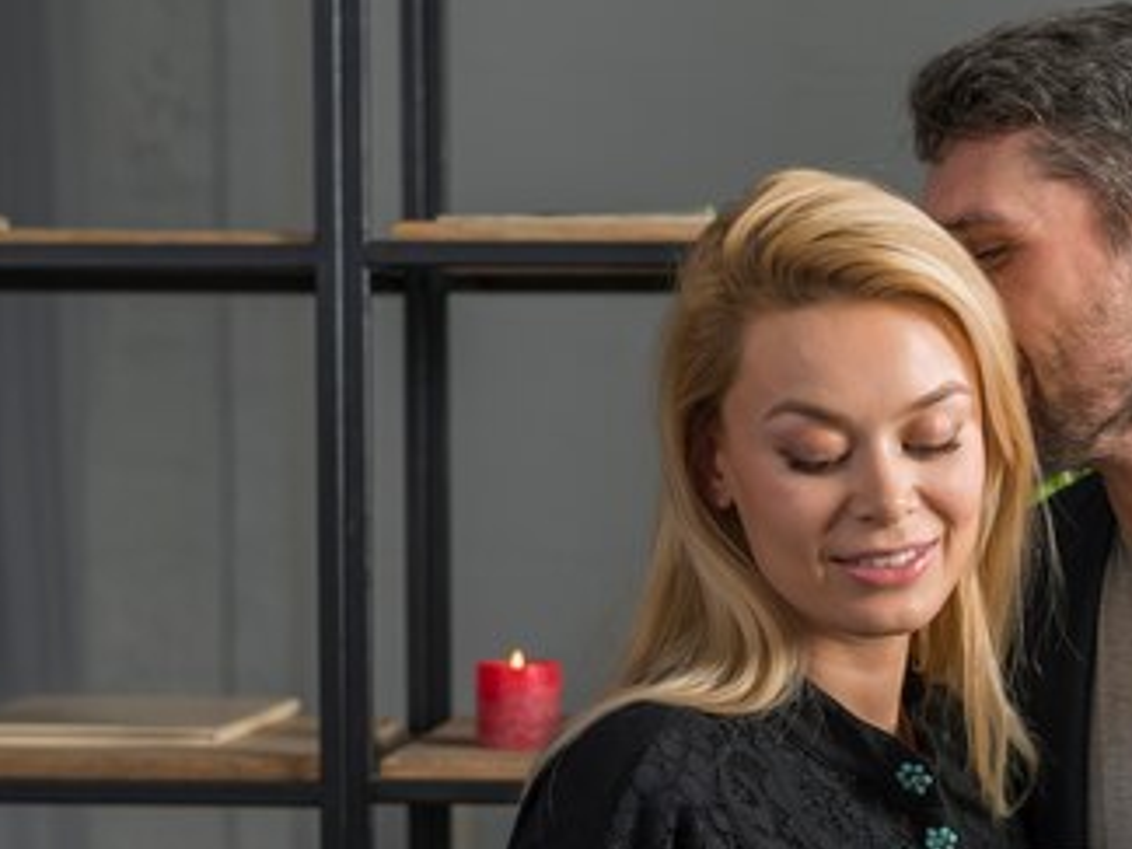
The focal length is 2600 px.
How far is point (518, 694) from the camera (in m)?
2.650
